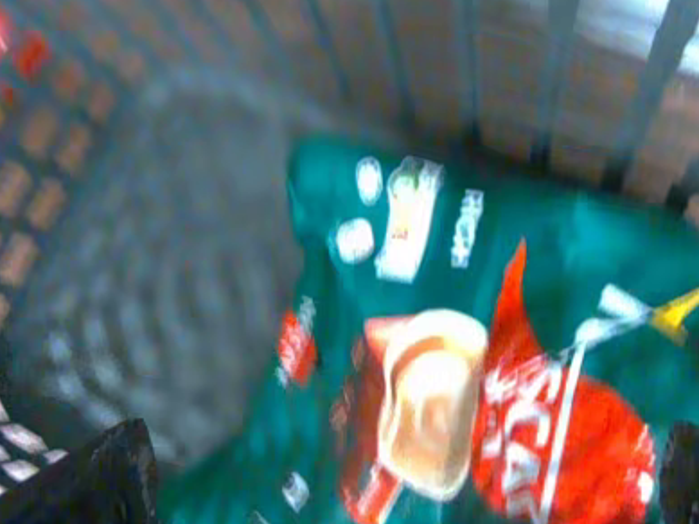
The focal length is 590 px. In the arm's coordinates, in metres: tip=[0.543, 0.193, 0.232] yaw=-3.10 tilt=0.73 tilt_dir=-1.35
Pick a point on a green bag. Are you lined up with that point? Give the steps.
Green bag: pixel (489, 375)
Spot straight below the gripper: (461, 428)
Error right in the picture ≈ 0.009 m
Error up in the picture ≈ 0.020 m
Picture right, in the arm's axes = (cos(yaw), sin(yaw)) = (cos(-3.10), sin(-3.10)) = (-0.999, -0.042)
Picture up, in the arm's axes = (-sin(yaw), cos(yaw)) = (0.042, -0.999)
Move = error right · picture right + error up · picture up = 0.009 · (-0.999, -0.042) + 0.020 · (0.042, -0.999) = (-0.008, -0.020) m
Goal = tip + move = (0.543, 0.193) + (-0.008, -0.020) = (0.535, 0.173) m
Distance to move = √((-0.008)² + (-0.020)²) = 0.022 m
Lined up (within 0.02 m)? 0.022 ≥ 0.02, so no
